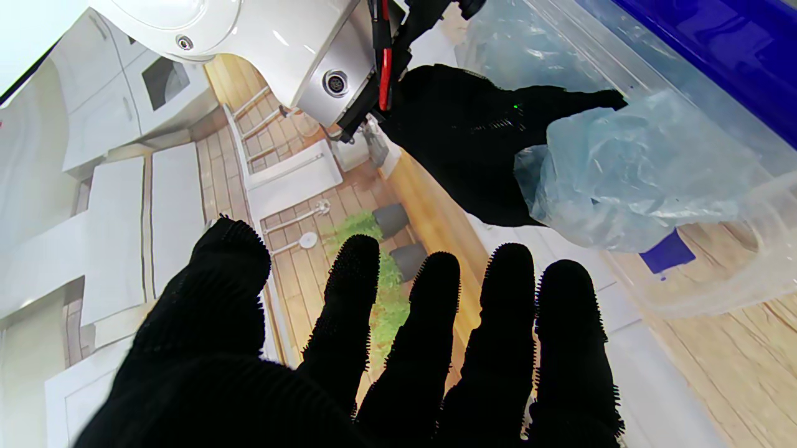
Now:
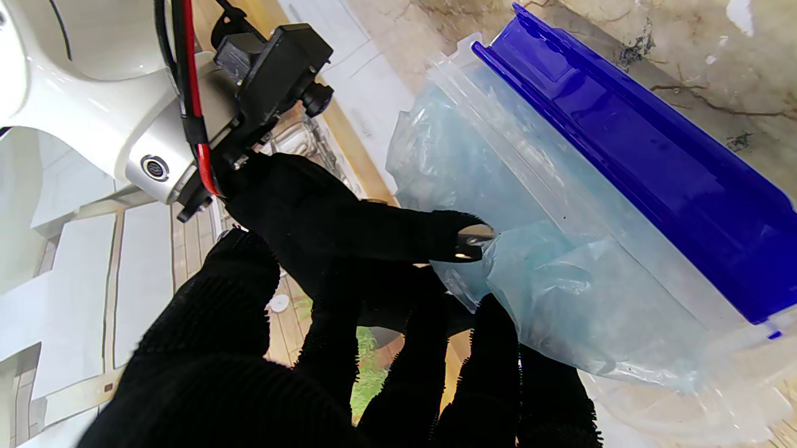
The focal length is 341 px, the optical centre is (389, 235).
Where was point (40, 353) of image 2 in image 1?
[84, 285]
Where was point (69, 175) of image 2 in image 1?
[94, 119]
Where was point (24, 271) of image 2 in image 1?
[61, 211]
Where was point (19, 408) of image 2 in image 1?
[70, 333]
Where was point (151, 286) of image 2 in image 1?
[183, 224]
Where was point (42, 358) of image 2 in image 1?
[87, 290]
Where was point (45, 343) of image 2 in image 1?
[88, 276]
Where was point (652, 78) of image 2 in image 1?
out of view
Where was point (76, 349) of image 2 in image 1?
[118, 281]
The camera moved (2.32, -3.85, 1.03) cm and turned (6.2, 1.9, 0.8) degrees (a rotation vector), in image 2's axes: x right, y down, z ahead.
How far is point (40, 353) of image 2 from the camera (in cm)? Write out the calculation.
Same point in image 1: (84, 285)
Lens distortion: too large to triangulate
Depth ≈ 57.1 cm
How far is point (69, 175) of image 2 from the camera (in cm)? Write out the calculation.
Same point in image 1: (94, 119)
Lens distortion: small
Without the rotation = (94, 119) rotated by (-6.2, -1.9, -0.8) degrees = (82, 160)
Shift in y = 160 - 175 = -15 px
Pixels from centre = 160 - 235 = -75 px
Depth = (focal length * move down - pixels from centre * move ahead) / shift = (341 * (-3.85) - (-75) * 1.03) / (-15) = (-1312.85 - (-77.25)) / (-15) = -1235.6 / (-15) = 82.4 cm
